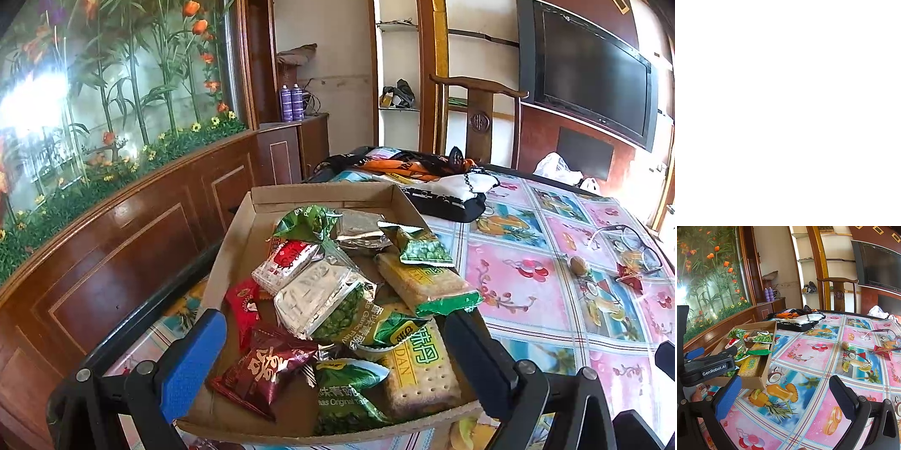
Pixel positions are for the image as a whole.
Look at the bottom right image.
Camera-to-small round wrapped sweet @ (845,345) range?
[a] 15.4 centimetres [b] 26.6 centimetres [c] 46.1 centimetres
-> [b]
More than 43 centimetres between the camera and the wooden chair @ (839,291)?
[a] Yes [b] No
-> [a]
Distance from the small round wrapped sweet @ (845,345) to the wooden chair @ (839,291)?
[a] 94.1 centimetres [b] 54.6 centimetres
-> [a]
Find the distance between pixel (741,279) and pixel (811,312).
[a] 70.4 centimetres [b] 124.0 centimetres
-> [b]
